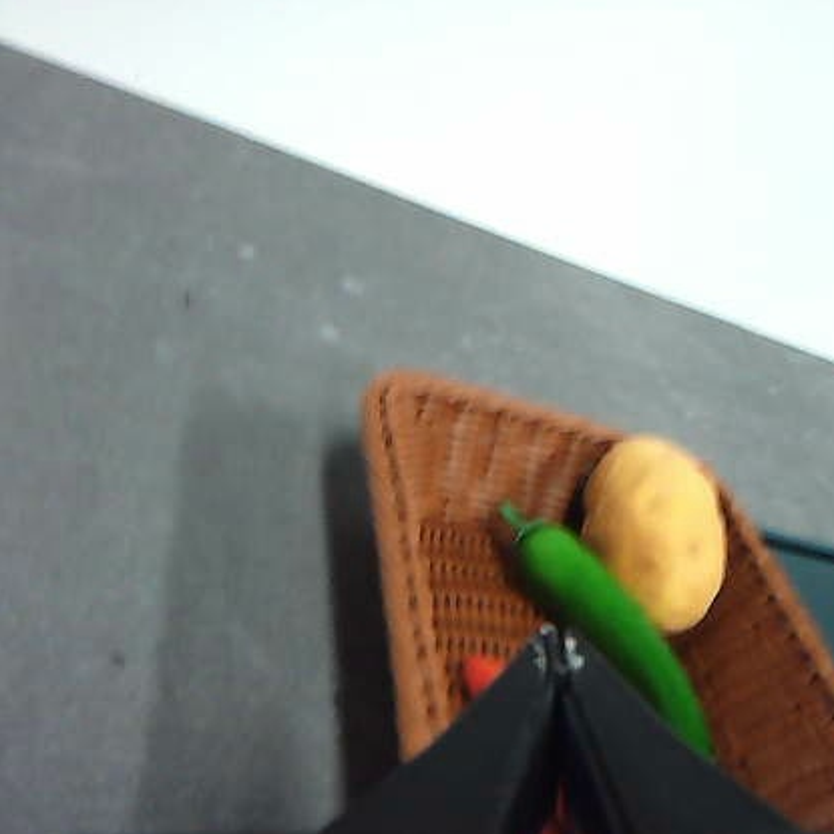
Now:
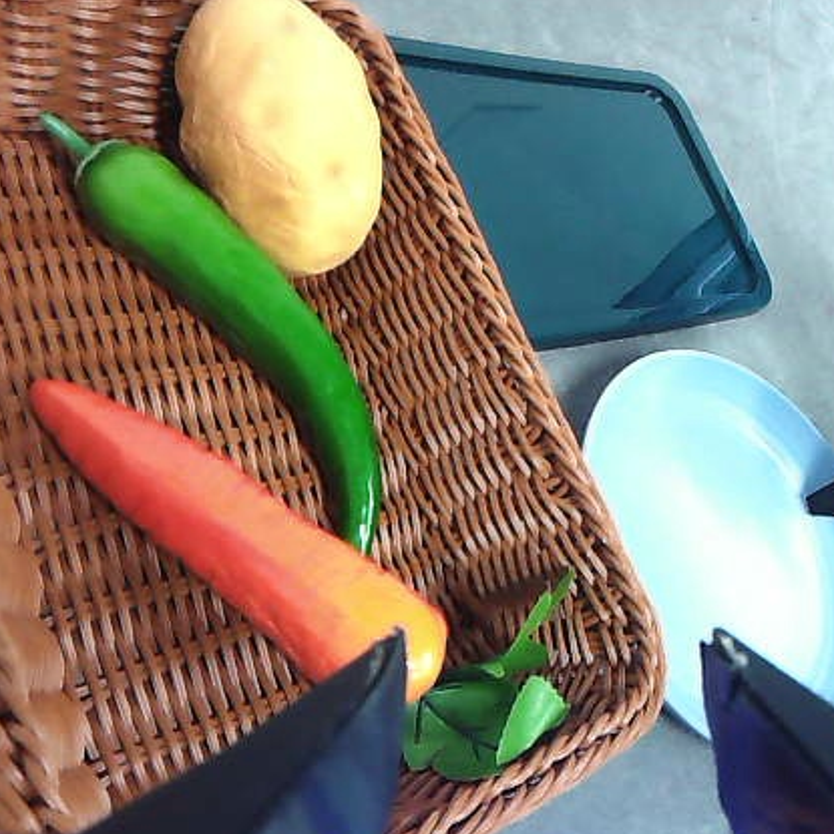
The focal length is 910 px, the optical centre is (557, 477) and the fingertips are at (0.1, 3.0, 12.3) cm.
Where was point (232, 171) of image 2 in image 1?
[618, 545]
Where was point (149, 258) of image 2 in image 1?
[552, 597]
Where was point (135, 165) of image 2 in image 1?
[555, 534]
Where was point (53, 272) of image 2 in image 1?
[484, 606]
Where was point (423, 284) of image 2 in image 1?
[757, 647]
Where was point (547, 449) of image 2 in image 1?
out of view
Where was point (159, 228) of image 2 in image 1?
[564, 573]
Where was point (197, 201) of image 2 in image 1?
[592, 561]
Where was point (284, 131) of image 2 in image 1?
[659, 515]
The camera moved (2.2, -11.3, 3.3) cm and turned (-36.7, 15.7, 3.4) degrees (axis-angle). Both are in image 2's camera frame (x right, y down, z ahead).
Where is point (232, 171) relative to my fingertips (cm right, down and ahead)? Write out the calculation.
Same point in image 1: (618, 545)
Lens distortion: small
With the camera's turn undone = (618, 545) rotated by (36.7, -15.7, -3.4) degrees = (328, -107)
Parallax in y = -107 - 171 = -278 px
Pixels from centre = -107 - 477 = -584 px
Depth = (focal length · move down - pixels from centre · move ahead) / parallax = (910 · (-11.3) - (-584) · 3.3) / (-278) = (-10283 - (-1927.2)) / (-278) = -8355.8 / (-278) = 30.1 cm
Right of the camera = (x - centre x) · depth / focal length = (232 - 557) · 30.1 / 910 = -10.8 cm
Down from the camera = (y - centre y) · depth / focal length = (171 - 477) · 30.1 / 910 = -10.1 cm
Offset = (right, down, depth) - fingertips = (-10.8, -10.1, 30.1) - (0.1, 3.0, 12.3) = (-10.9, -13.1, 17.8) cm
Would closing now pinch that exact spot? no
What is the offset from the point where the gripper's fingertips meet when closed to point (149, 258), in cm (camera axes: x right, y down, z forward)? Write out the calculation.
Same point in image 1: (552, 597)
Lens distortion: small
With the camera's turn undone = (552, 597) rotated by (36.7, -15.7, -3.4) degrees = (256, -35)
Parallax in y = -35 - 258 = -293 px
Pixels from centre = -35 - 477 = -512 px
Depth = (focal length · move down - pixels from centre · move ahead) / parallax = (910 · (-11.3) - (-512) · 3.3) / (-293) = (-10283 - (-1689.6)) / (-293) = -8593.4 / (-293) = 29.3 cm
Right of the camera = (x - centre x) · depth / focal length = (149 - 557) · 29.3 / 910 = -13.1 cm
Down from the camera = (y - centre y) · depth / focal length = (258 - 477) · 29.3 / 910 = -7.1 cm
Offset = (right, down, depth) - fingertips = (-13.1, -7.1, 29.3) - (0.1, 3.0, 12.3) = (-13.2, -10.1, 17.0) cm
Would closing now pinch that exact spot? no
